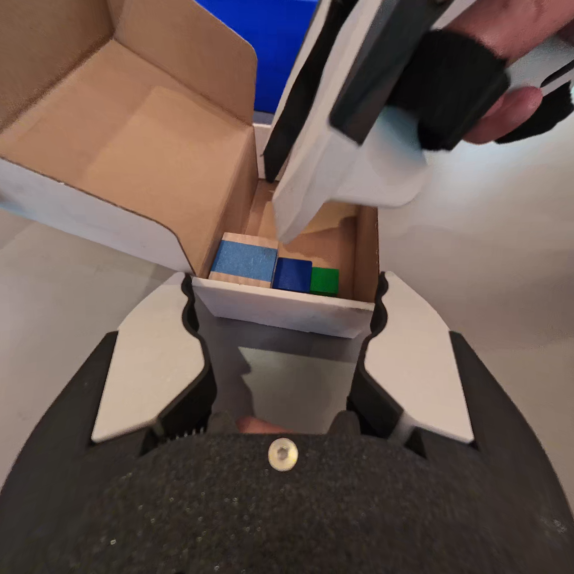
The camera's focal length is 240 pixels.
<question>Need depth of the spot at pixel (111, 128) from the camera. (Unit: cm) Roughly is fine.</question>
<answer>14 cm</answer>
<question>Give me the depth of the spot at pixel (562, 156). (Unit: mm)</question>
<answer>269 mm</answer>
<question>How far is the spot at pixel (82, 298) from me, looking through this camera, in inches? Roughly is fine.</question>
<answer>7 in</answer>
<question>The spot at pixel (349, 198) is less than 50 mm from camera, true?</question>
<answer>no</answer>
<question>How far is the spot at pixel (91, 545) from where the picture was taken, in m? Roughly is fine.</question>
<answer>0.04 m</answer>
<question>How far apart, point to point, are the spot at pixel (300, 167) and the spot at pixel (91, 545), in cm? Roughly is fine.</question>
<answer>11 cm</answer>
